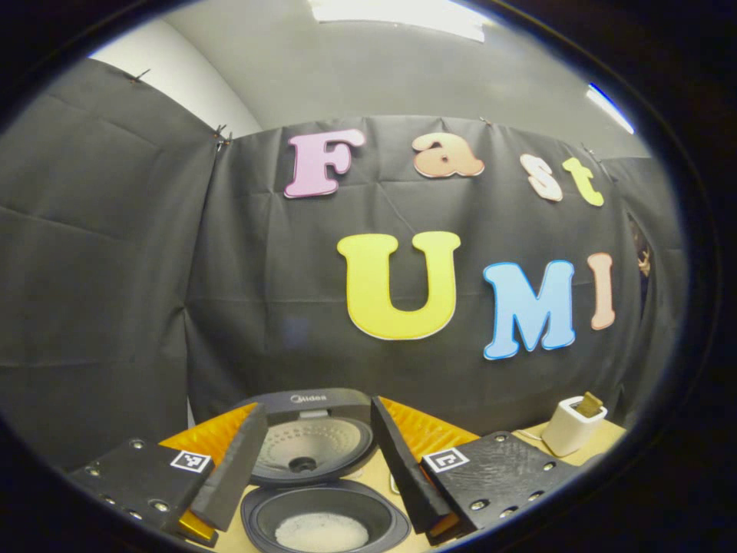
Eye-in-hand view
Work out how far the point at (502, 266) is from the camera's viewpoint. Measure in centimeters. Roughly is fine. 67
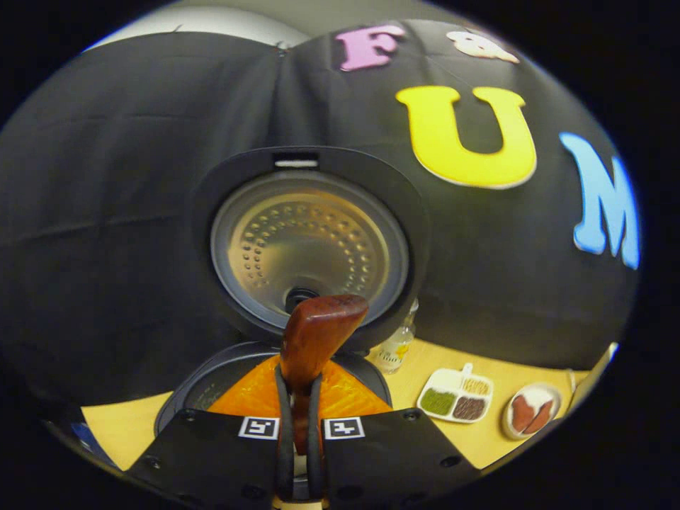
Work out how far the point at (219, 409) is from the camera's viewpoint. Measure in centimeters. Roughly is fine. 6
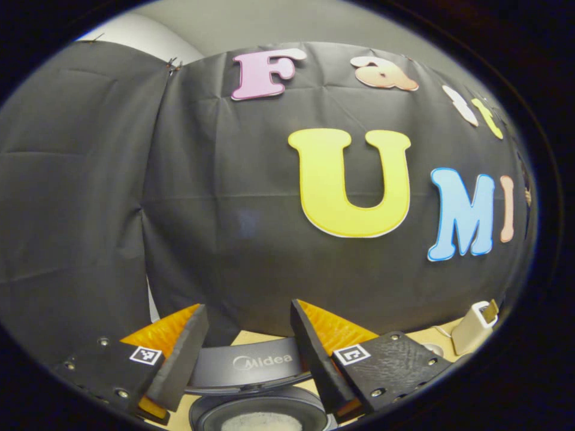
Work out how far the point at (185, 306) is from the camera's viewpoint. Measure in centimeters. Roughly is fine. 57
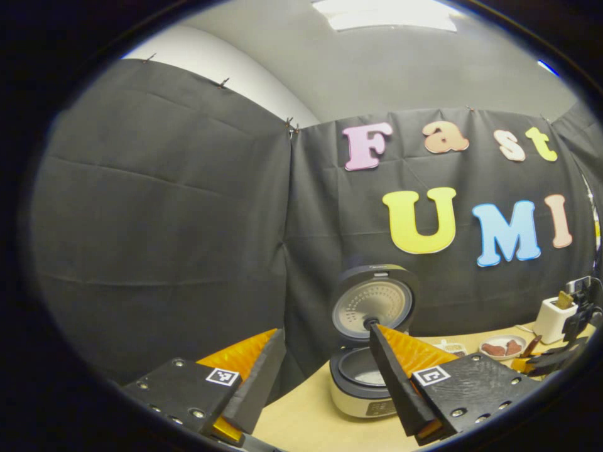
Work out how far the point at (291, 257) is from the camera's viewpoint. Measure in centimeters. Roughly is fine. 107
